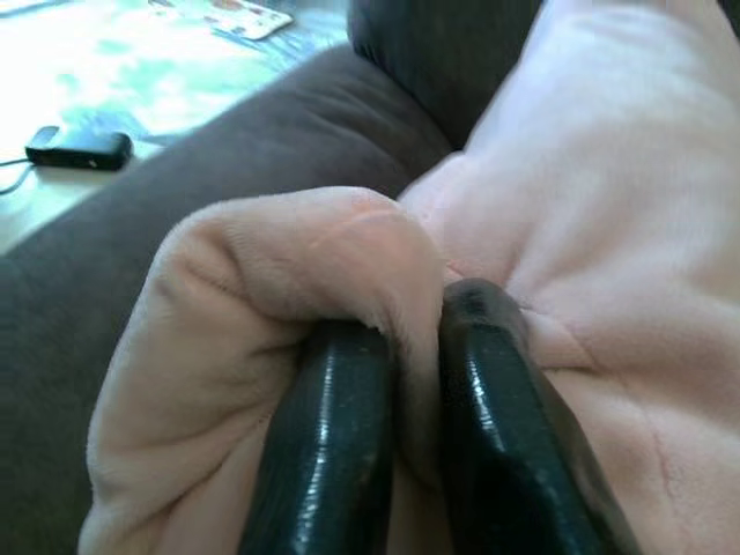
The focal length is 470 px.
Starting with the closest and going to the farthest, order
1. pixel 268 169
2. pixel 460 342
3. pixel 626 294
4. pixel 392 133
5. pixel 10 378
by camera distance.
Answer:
pixel 460 342, pixel 626 294, pixel 10 378, pixel 268 169, pixel 392 133

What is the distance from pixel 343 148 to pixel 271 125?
6.6 centimetres

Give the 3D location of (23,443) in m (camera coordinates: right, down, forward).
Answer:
(-0.141, 0.069, 0.187)

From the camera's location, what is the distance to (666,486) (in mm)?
77

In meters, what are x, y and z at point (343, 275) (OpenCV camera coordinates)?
(-0.004, 0.000, 0.072)

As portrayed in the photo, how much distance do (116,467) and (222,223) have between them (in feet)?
0.162

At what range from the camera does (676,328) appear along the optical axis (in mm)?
88

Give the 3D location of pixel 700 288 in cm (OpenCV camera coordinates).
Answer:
(6.5, 0.3, 9.3)

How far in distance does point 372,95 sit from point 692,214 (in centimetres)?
43.3

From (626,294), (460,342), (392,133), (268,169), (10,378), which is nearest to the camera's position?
(460,342)

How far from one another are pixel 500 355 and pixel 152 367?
5.9 cm

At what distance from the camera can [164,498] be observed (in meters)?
0.086

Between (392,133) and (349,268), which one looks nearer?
(349,268)

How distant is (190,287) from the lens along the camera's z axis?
0.259 ft

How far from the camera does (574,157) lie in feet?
0.401

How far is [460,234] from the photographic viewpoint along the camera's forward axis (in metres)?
0.117

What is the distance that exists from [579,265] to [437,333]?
46mm

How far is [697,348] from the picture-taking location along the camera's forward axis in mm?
86

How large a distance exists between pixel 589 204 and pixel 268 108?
38.0 centimetres

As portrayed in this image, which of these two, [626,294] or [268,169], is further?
[268,169]

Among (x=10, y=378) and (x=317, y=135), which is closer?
(x=10, y=378)

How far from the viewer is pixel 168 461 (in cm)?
8.6

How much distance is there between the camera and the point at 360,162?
406 mm
